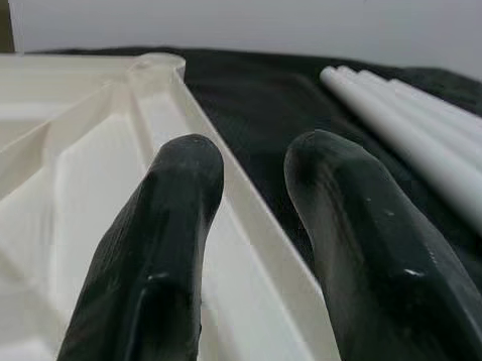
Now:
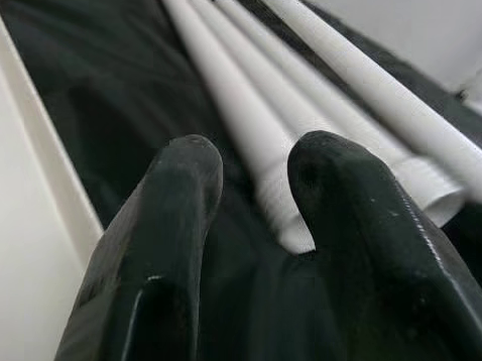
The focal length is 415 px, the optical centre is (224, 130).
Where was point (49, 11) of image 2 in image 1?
[225, 97]
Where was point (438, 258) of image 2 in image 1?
on the gripper
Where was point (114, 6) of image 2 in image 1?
[274, 89]
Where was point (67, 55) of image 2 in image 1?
[243, 128]
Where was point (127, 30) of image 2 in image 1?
[287, 107]
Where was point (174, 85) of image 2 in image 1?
hidden
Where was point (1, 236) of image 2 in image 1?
[219, 254]
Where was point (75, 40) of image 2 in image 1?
[247, 117]
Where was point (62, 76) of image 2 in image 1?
[242, 143]
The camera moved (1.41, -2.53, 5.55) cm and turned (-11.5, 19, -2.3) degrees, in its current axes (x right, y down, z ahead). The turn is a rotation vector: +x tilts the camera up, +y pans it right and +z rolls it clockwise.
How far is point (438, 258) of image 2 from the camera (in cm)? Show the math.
Match in image 1: it moves with the camera, so can't triangulate
Estimated depth ≈ 5.7 cm
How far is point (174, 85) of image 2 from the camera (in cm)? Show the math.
Match in image 1: hidden, so can't triangulate
Estimated depth ≈ 35.1 cm
